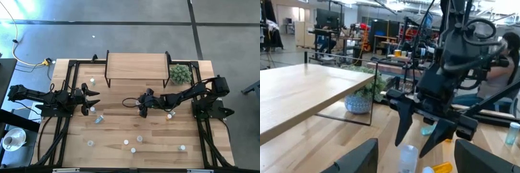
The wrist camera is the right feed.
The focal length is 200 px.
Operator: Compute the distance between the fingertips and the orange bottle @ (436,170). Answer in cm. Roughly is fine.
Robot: 30 cm from the fingertips.
